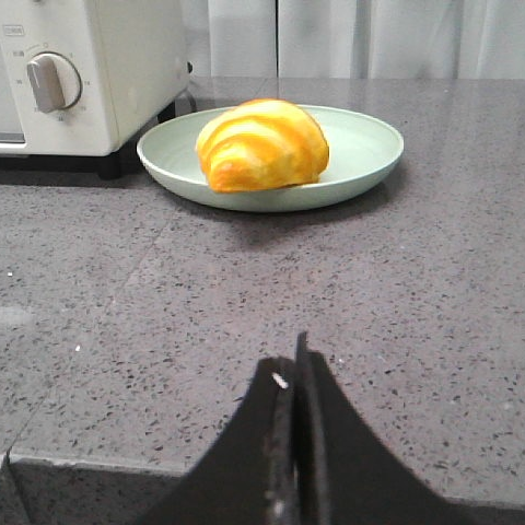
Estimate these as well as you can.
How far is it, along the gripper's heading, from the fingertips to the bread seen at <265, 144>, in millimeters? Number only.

203

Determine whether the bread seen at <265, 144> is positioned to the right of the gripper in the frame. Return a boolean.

False

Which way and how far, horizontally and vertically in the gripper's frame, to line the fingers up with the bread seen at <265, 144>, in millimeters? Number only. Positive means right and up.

[-14, 21]

